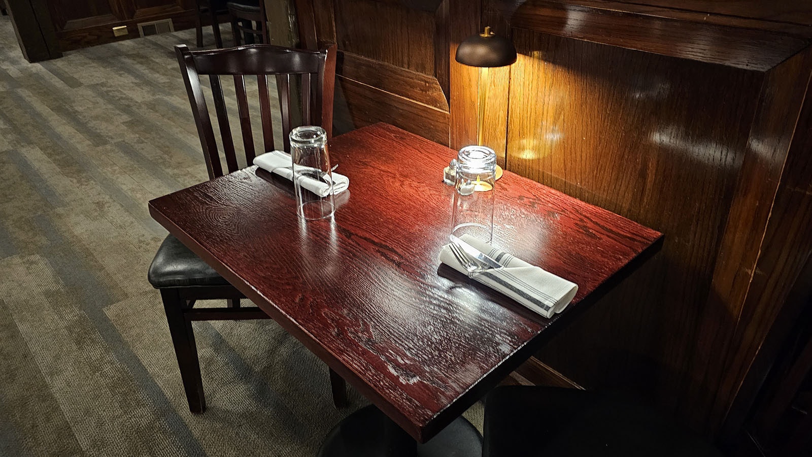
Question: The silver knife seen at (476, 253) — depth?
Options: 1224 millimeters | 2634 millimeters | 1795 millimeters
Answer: 1224 millimeters

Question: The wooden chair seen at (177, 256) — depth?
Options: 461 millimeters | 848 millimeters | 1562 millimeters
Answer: 1562 millimeters

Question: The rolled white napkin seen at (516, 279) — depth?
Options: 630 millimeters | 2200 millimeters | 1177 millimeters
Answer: 1177 millimeters

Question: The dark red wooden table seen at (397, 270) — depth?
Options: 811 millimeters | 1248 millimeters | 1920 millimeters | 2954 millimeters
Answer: 1248 millimeters

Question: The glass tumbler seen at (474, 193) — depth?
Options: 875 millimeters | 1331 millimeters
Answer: 1331 millimeters

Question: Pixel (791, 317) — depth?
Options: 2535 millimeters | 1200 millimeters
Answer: 1200 millimeters

